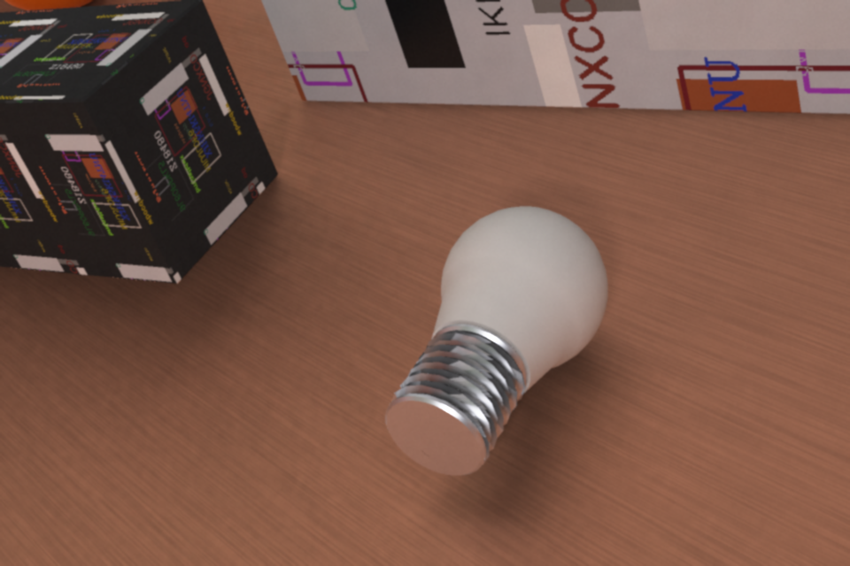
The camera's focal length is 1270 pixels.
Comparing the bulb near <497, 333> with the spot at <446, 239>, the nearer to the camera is the bulb near <497, 333>.
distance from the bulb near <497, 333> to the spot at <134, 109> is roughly 16.0 cm
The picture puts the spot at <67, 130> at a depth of 38.7 cm.
